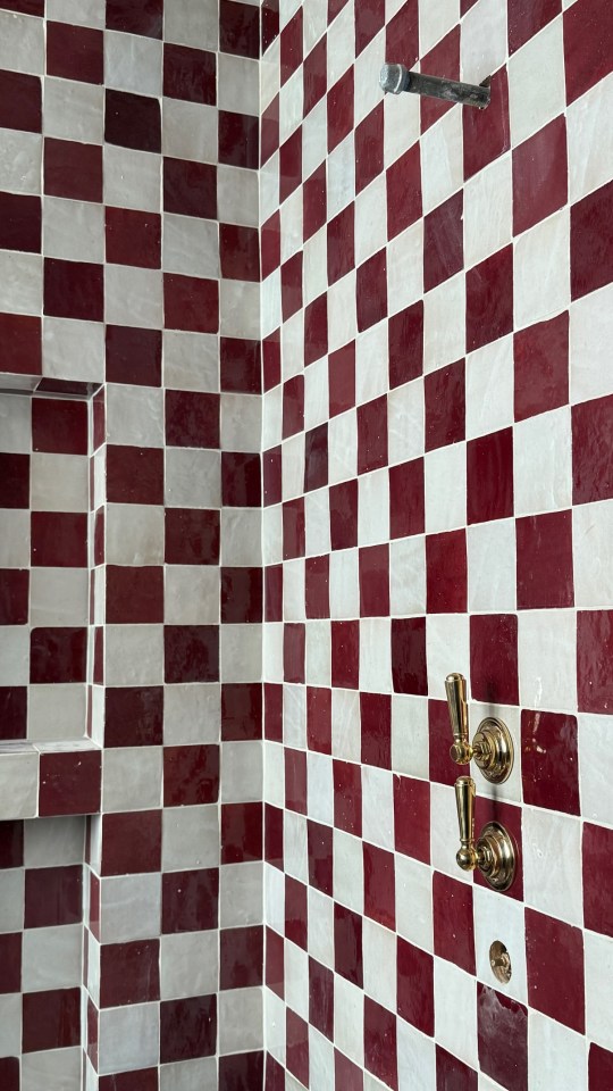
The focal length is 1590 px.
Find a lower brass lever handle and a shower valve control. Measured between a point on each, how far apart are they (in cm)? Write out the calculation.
Lower brass lever handle: pixel (486, 844), depth ≈ 154.4 cm
Shower valve control: pixel (484, 739), depth ≈ 156.1 cm
Offset across the image ≈ 10.0 cm
Depth offset = 156.1 − 154.4 = 1.7 cm
Total distance = √(offset across the image² + depth offset²) = √(10.0² + 1.7²) = 10.1 cm
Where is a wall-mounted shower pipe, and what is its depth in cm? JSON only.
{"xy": [434, 86], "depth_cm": 153.7}
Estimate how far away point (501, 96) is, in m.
1.586
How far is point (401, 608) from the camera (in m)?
1.760
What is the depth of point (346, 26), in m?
1.945
